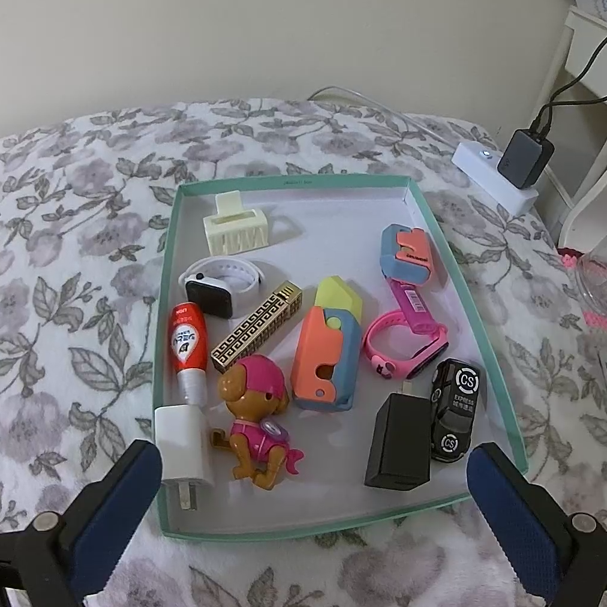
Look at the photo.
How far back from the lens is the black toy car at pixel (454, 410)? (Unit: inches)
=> About 8.4 in
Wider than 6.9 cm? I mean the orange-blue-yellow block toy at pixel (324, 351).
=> No
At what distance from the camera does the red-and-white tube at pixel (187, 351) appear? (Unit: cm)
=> About 22.8 cm
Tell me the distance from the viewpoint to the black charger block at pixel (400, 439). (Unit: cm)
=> About 19.2 cm
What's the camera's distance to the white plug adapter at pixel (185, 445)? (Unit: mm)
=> About 181 mm
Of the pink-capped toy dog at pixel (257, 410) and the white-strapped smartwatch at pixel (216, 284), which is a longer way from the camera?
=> The white-strapped smartwatch
